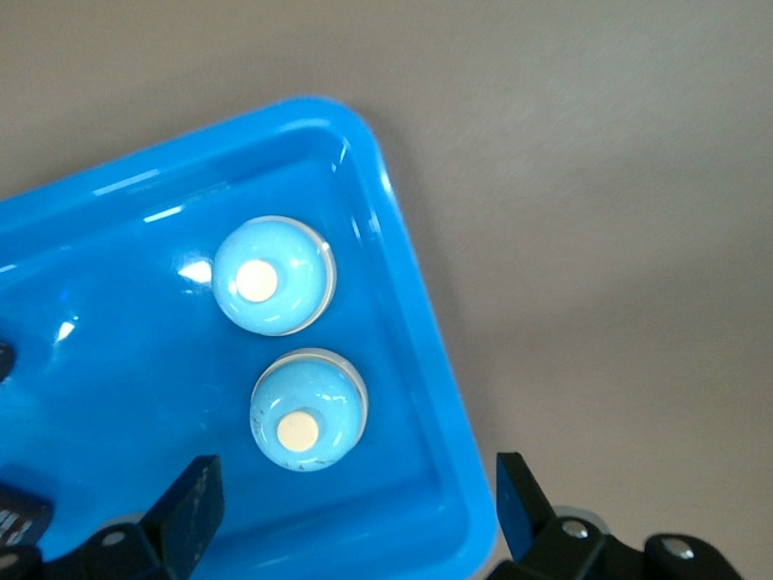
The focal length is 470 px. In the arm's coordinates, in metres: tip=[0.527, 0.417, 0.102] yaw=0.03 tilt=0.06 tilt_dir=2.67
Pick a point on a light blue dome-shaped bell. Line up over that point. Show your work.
Light blue dome-shaped bell: pixel (274, 266)
Spot straight below the gripper: (378, 381)
Error right in the picture ≈ -0.046 m
Error up in the picture ≈ 0.067 m
Picture right, in the arm's axes = (cos(yaw), sin(yaw)) = (cos(0.03), sin(0.03)) = (1.000, 0.030)
Picture up, in the arm's axes = (-sin(yaw), cos(yaw)) = (-0.030, 1.000)
Move = error right × picture right + error up × picture up = -0.046 × (1.000, 0.030) + 0.067 × (-0.030, 1.000) = (-0.048, 0.066) m
Target = tip + move = (0.527, 0.417) + (-0.048, 0.066) = (0.479, 0.483) m
Distance to move = √((-0.048)² + 0.066²) = 0.082 m
Lined up before moving (within 0.02 m)? 0.082 ≥ 0.02, so no
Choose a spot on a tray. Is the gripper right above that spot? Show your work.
Tray: pixel (133, 380)
Spot straight below the gripper: (378, 381)
Error right in the picture ≈ -0.142 m
Error up in the picture ≈ 0.001 m
Picture right, in the arm's axes = (cos(yaw), sin(yaw)) = (cos(0.03), sin(0.03)) = (1.000, 0.030)
Picture up, in the arm's axes = (-sin(yaw), cos(yaw)) = (-0.030, 1.000)
Move = error right × picture right + error up × picture up = -0.142 × (1.000, 0.030) + 0.001 × (-0.030, 1.000) = (-0.142, -0.003) m
Target = tip + move = (0.527, 0.417) + (-0.142, -0.003) = (0.385, 0.414) m
Distance to move = √((-0.142)² + (-0.003)²) = 0.142 m
Lined up (within 0.02 m)? 0.142 ≥ 0.02, so no
